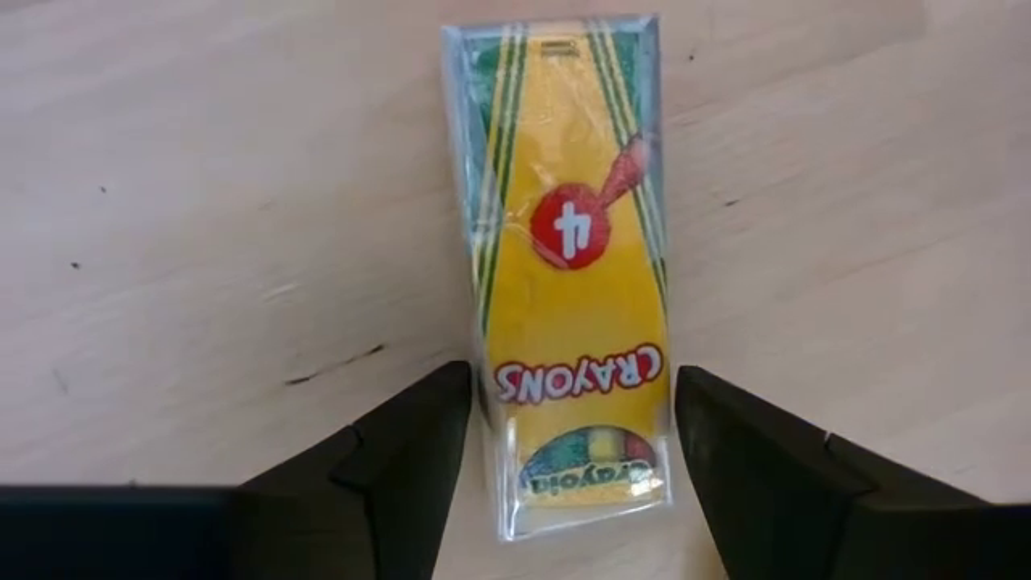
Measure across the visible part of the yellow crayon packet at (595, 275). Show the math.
Actual size: about 3.4 cm
Opposite edges: (472, 284), (665, 270)
Apparent size = sqrt((665 - 472)^2 + (284 - 270)^2) = 194 px
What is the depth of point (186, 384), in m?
0.096
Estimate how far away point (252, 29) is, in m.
0.084
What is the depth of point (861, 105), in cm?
10.0
